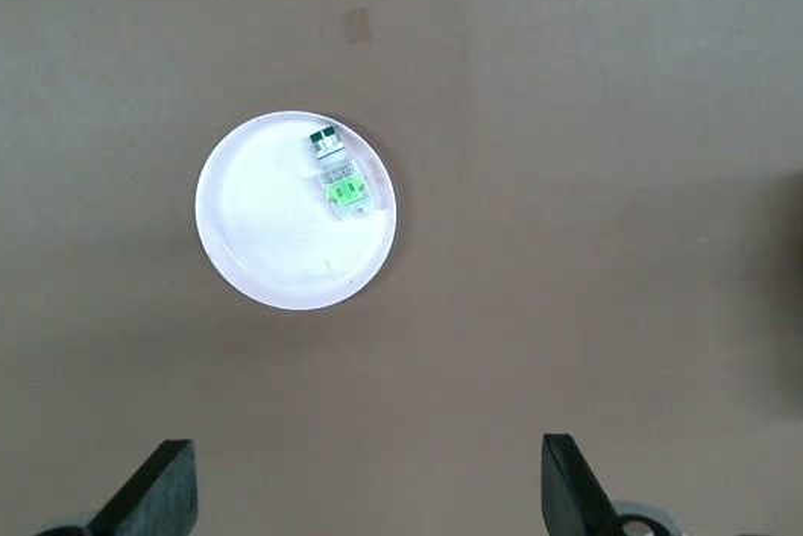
Please give the three-axis offset from the jaws to the pink plate at (267, 236). Give it in cm. Roughly is fine. Write numbers in words.
Left by thirteen centimetres, up by two centimetres, forward by forty centimetres
